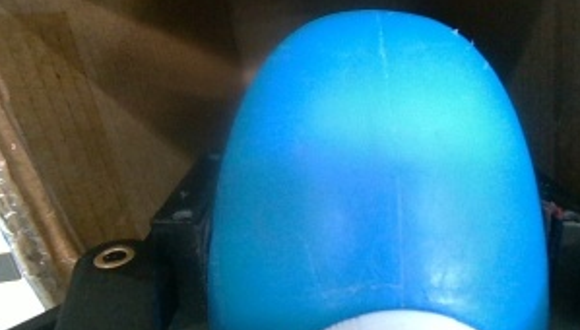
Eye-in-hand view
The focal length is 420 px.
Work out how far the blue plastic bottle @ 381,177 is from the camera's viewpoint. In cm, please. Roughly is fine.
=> It's about 7 centimetres away.
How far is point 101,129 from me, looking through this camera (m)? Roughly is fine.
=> Somewhere near 0.09 metres.
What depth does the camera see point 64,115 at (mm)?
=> The depth is 80 millimetres.
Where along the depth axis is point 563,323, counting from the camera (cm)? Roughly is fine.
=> Roughly 8 centimetres from the viewpoint.
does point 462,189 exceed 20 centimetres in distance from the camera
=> nope
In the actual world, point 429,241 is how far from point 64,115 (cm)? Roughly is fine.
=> Somewhere around 7 centimetres.
